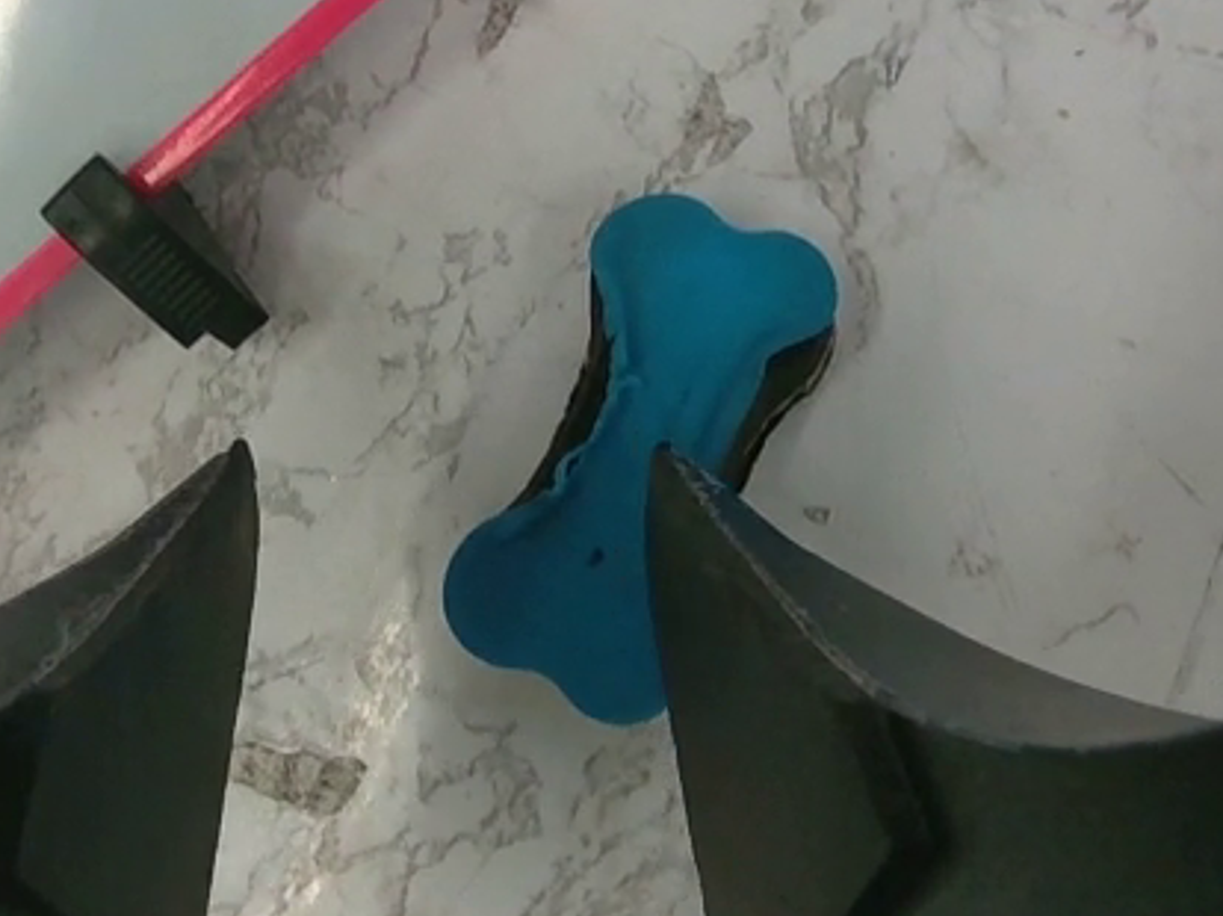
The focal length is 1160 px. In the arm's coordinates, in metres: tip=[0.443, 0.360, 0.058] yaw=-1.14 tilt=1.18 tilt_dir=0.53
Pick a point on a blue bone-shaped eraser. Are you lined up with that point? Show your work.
Blue bone-shaped eraser: pixel (666, 391)
Where the gripper would land if it went straight down: (483, 501)
Error right in the image ≈ 0.026 m
Error up in the image ≈ 0.014 m
Image right, in the arm's axes = (cos(yaw), sin(yaw)) = (cos(-1.14), sin(-1.14)) = (0.418, -0.909)
Image up, in the arm's axes = (-sin(yaw), cos(yaw)) = (0.909, 0.418)
Move = error right * image right + error up * image up = 0.026 * (0.418, -0.909) + 0.014 * (0.909, 0.418) = (0.024, -0.018) m
Target = tip + move = (0.443, 0.360) + (0.024, -0.018) = (0.467, 0.342) m
Distance to move = sqrt(0.024^2 + (-0.018)^2) = 0.030 m
Lined up (within 0.02 m)? 0.030 >= 0.02, so no
